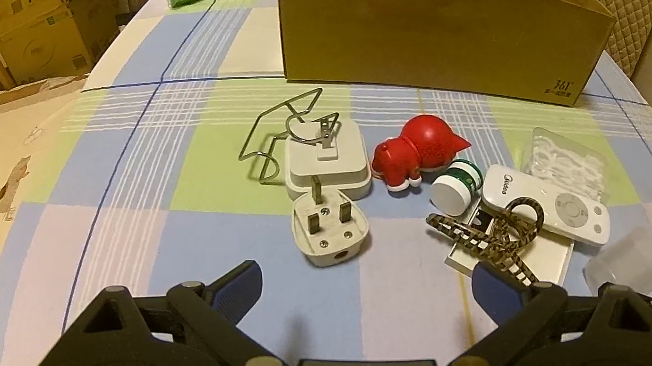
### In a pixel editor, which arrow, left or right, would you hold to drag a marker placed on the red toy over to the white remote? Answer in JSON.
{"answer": "right"}

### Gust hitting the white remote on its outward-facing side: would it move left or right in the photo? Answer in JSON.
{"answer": "left"}

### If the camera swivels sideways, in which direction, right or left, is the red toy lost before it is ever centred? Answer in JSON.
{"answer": "left"}

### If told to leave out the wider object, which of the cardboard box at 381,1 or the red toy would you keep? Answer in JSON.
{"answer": "the red toy"}

